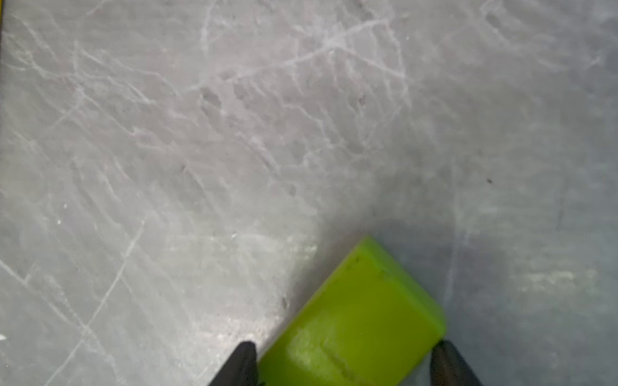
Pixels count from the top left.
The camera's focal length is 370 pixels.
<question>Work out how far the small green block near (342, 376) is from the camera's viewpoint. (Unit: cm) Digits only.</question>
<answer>10</answer>
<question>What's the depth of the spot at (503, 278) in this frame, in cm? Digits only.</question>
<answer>10</answer>
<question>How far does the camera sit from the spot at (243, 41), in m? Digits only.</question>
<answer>0.11</answer>
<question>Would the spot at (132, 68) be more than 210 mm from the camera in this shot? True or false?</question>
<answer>false</answer>
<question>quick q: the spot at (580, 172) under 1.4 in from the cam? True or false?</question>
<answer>false</answer>
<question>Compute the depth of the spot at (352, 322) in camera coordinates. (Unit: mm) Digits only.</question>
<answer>95</answer>
